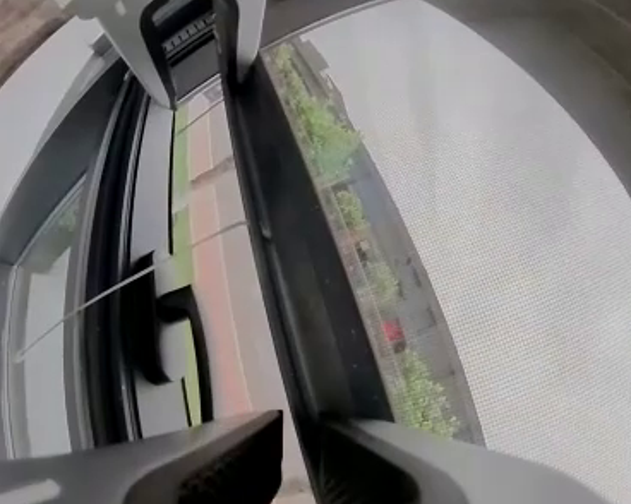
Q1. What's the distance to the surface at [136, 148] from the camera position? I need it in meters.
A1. 0.259 m

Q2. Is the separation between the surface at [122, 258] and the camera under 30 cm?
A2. yes

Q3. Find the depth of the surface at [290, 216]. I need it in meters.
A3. 0.131 m

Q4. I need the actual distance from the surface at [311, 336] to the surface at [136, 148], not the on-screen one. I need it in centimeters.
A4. 30.4 cm

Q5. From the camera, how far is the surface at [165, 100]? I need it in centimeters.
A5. 16.7 cm

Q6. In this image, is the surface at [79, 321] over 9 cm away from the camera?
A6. yes

